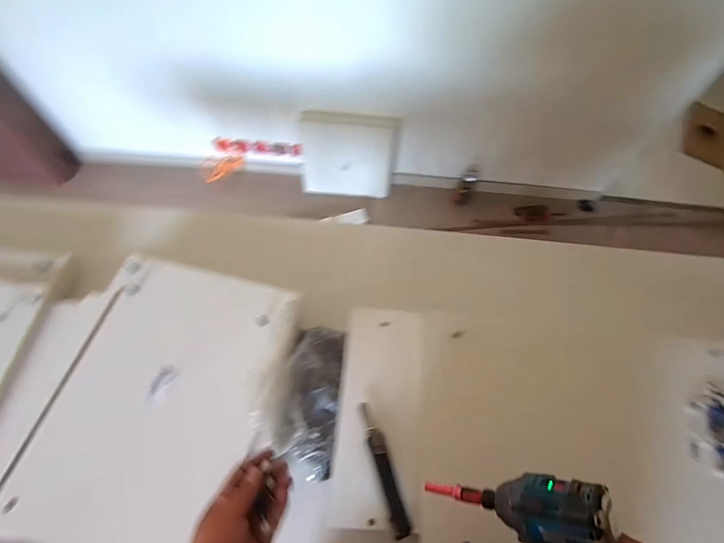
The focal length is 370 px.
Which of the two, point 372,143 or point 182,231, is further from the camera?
point 372,143

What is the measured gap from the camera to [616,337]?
0.65 m

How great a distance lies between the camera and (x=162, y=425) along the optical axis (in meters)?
0.73

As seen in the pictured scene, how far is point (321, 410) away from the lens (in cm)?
62.0

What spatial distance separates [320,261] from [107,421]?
47.4cm

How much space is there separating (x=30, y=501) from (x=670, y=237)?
2.58 meters

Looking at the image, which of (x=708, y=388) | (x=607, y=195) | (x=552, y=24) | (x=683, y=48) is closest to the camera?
(x=708, y=388)

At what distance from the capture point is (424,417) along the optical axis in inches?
25.08

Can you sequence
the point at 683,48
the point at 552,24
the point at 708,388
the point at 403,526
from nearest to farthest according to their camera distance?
the point at 403,526
the point at 708,388
the point at 683,48
the point at 552,24

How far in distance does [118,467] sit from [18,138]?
196.9 cm

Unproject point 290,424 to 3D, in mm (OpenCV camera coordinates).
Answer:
(-111, 240, 595)

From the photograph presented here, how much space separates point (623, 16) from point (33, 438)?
2.41 meters

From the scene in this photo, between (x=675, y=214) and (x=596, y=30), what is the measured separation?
40.00 inches

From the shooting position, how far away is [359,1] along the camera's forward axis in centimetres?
195.7

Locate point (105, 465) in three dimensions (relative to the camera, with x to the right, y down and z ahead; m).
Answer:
(-0.437, 0.332, 0.659)

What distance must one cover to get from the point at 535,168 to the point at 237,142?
1.72m

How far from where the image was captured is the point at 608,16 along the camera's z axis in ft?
5.42

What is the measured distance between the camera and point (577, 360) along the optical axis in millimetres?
653

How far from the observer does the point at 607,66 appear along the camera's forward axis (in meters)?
1.77

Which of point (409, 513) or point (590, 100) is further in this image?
point (590, 100)

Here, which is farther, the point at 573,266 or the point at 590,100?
the point at 590,100

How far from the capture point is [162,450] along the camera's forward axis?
2.379 feet

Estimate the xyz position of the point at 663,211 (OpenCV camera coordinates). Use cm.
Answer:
(159.6, -31.6, 191.4)
